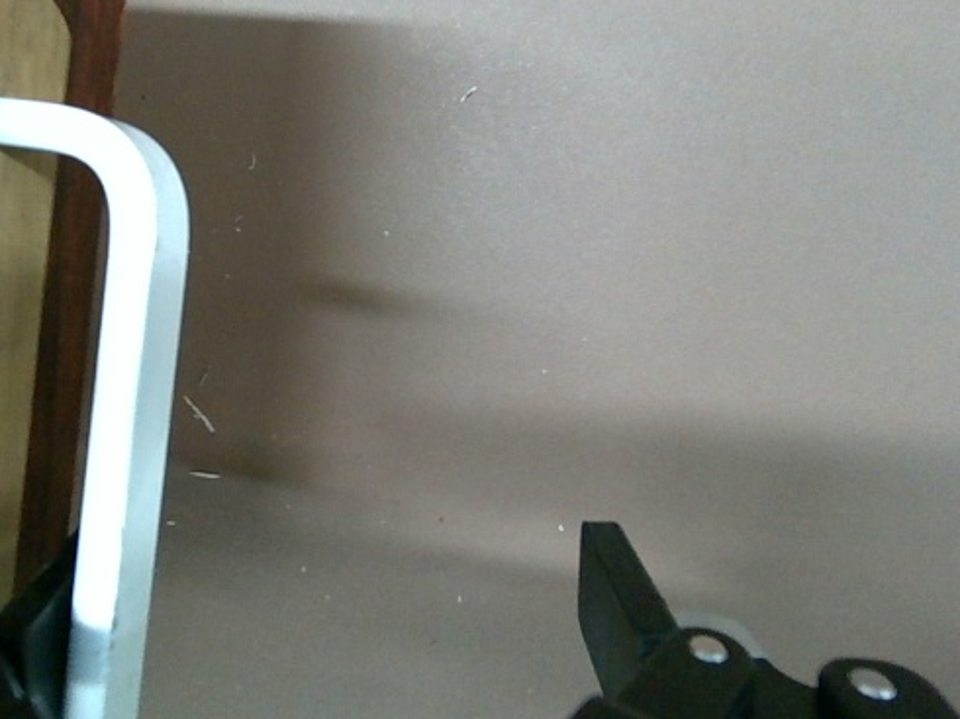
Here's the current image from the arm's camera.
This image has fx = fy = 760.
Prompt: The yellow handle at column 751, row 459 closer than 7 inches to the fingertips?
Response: I don't see the yellow handle anywhere in the frame.

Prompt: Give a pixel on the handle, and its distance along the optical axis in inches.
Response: column 138, row 369, 4.1 inches

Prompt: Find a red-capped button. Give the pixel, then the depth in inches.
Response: I don't see any red-capped button in this image.

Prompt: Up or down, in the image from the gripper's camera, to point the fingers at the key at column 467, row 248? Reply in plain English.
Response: I don't see the key anywhere in the frame.

